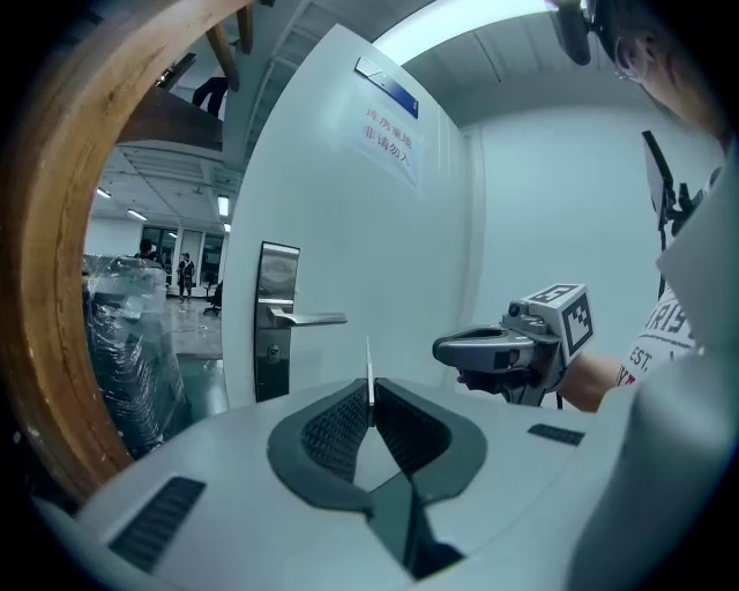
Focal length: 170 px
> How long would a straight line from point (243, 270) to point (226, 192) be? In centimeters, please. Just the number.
338.3
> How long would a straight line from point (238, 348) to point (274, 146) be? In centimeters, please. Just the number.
39.9
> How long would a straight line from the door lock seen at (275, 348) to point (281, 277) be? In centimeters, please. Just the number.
13.8
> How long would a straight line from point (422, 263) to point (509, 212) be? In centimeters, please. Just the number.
56.7
